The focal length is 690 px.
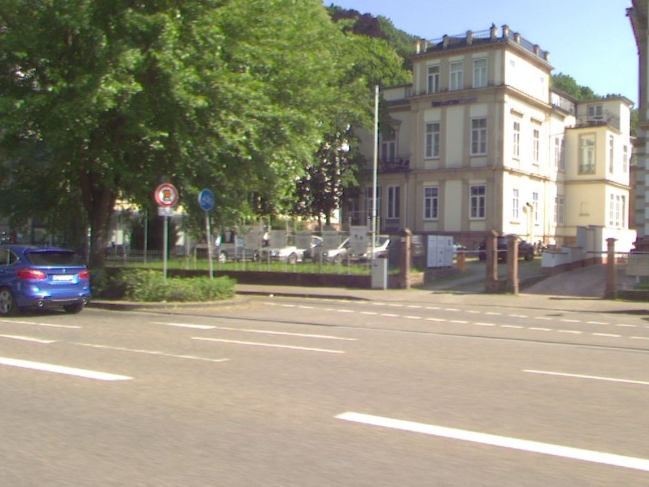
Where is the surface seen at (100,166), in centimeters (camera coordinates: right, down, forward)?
(-578, -195, 1891)

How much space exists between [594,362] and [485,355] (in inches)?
61.0

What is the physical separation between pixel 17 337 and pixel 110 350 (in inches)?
101

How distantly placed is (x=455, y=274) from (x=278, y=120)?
1231 centimetres

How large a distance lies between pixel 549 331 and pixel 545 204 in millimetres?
37060

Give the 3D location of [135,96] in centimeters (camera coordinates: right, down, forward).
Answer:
(-470, -357, 1809)

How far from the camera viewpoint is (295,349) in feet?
34.6

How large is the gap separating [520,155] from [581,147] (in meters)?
8.53

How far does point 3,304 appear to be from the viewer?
53.7 feet

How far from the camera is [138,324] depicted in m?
14.1

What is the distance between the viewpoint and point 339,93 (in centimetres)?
2074

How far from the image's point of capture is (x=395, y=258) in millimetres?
28687

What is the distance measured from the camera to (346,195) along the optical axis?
164 feet

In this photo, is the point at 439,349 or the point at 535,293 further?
the point at 535,293

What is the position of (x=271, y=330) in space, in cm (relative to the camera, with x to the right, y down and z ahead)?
(-96, 157, 1318)

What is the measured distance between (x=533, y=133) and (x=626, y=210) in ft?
42.7

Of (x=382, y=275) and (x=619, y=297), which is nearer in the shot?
(x=619, y=297)

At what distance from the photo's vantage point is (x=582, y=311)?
19020mm

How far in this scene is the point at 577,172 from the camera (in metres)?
50.6

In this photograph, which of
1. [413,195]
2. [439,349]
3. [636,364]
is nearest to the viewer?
[636,364]

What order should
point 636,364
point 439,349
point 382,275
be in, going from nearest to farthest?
point 636,364
point 439,349
point 382,275

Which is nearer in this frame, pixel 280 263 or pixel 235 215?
pixel 235 215

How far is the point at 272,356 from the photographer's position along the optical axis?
377 inches
